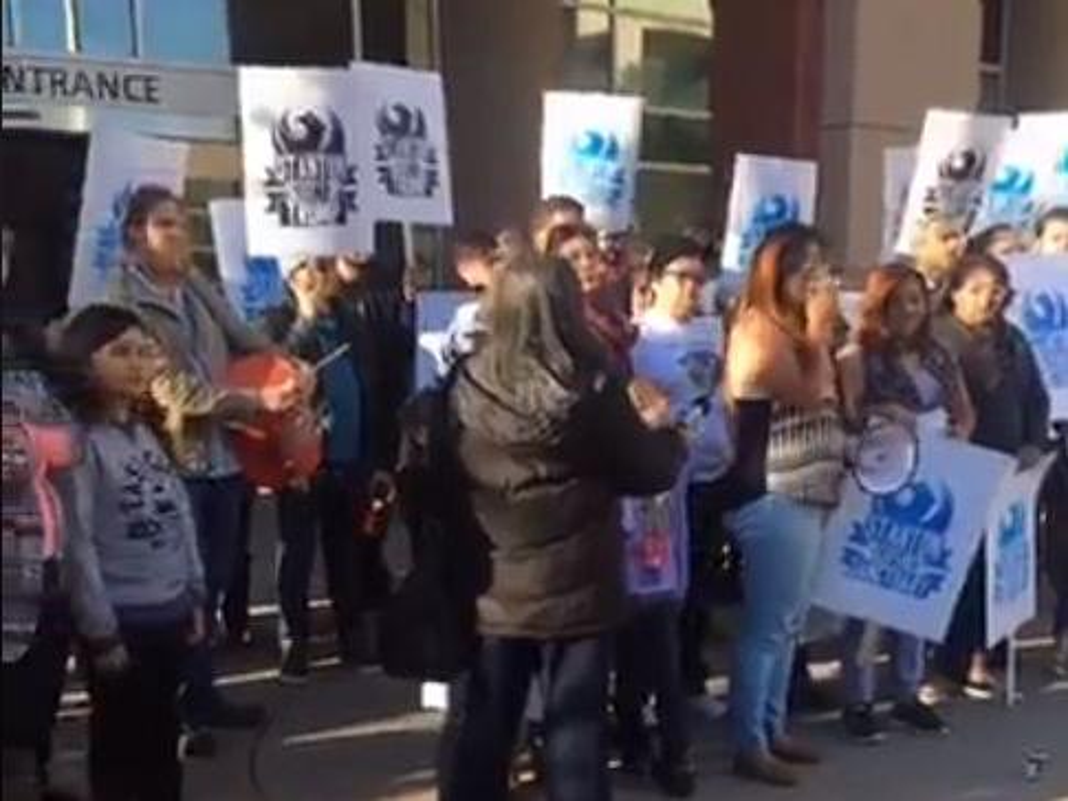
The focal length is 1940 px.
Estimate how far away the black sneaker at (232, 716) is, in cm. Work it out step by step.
Opposite edges: (208, 714), (265, 714)
Real size across the view ≈ 20.3 cm
Size in pixels = 265 − 208 = 57 px
Distance from the camera = focal length × real size ÷ size in pixels = 1940 × 20.3 ÷ 57 = 690.9 cm
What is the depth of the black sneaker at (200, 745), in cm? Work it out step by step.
Opposite edges: (179, 743), (216, 743)
Real size across the view ≈ 12.6 cm
Size in pixels = 216 − 179 = 37 px
Distance from the camera = focal length × real size ÷ size in pixels = 1940 × 12.6 ÷ 37 = 660.6 cm
